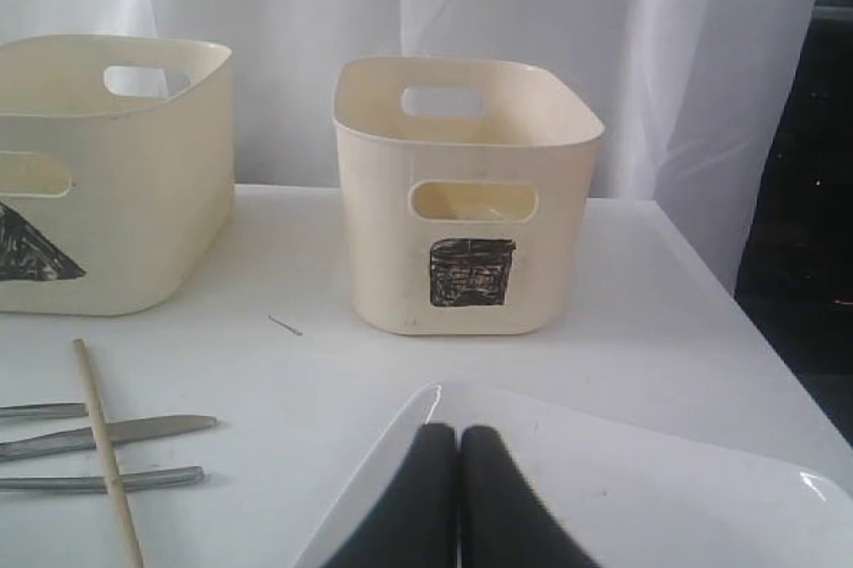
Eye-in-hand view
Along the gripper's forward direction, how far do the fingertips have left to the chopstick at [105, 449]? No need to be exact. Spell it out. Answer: two hundred five millimetres
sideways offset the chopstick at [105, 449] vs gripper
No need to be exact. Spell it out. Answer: one hundred sixty-nine millimetres to the left
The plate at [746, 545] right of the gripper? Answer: yes
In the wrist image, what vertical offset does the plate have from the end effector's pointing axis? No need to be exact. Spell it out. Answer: one hundred fifty-four millimetres down
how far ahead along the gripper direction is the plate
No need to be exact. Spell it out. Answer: one hundred sixty-two millimetres
